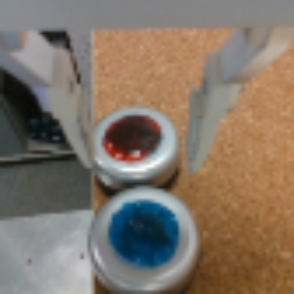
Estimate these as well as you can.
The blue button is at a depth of 0.22 metres.
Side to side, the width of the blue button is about 0.04 metres.
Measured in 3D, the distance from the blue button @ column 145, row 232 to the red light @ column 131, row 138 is 0.08 metres.
